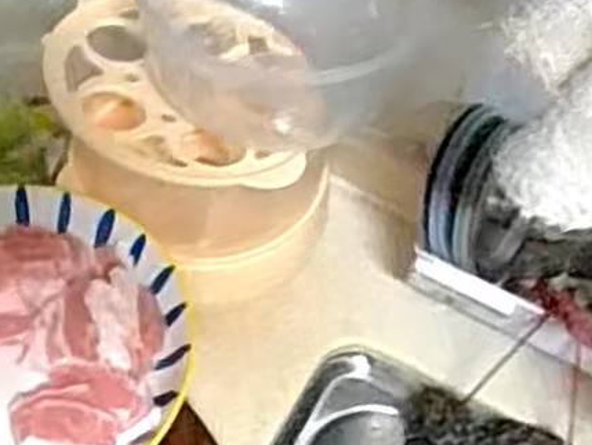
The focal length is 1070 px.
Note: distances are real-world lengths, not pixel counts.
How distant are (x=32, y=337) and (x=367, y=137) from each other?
9.53 inches

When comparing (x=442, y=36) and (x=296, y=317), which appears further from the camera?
(x=296, y=317)

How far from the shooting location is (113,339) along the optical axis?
1.635ft

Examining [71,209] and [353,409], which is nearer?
[71,209]

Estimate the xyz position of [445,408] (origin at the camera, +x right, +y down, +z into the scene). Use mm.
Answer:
(78, 97, 570)

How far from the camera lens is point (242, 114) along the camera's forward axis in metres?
0.522

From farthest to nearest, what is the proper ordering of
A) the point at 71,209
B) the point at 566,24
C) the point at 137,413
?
the point at 71,209, the point at 137,413, the point at 566,24

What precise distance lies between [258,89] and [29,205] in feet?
0.438

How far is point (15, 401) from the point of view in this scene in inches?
19.49

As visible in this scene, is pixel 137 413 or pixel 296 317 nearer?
pixel 137 413

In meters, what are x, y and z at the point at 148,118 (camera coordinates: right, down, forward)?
(-0.071, -0.050, 0.514)

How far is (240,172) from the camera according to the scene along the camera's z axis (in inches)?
20.29

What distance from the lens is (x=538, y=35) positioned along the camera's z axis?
0.309 m

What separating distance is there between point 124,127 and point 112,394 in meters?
0.125

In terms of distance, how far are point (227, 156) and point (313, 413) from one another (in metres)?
0.172

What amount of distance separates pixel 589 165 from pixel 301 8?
273mm

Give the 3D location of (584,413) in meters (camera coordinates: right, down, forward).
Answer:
(0.154, 0.102, 0.582)

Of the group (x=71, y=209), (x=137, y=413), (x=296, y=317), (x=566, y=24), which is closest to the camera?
(x=566, y=24)

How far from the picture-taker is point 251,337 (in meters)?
0.588

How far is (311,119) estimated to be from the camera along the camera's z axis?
0.508 m

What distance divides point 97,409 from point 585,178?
257 mm

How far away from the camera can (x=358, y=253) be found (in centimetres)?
64.4

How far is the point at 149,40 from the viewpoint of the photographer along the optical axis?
1.821ft
